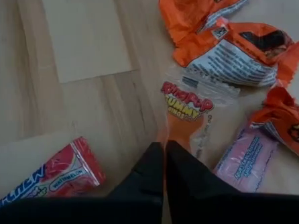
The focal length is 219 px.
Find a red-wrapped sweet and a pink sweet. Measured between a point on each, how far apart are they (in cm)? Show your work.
Red-wrapped sweet: pixel (31, 188), depth ≈ 9.4 cm
Pink sweet: pixel (242, 162), depth ≈ 10.9 cm
Gap across the image ≈ 10.0 cm
Depth gap = 10.9 − 9.4 = 1.5 cm
Distance = √(gap across the image² + depth gap²) = √(10.0² + 1.5²) = 10.1 cm
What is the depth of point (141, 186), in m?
0.064
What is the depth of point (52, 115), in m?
0.112
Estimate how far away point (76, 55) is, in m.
0.124
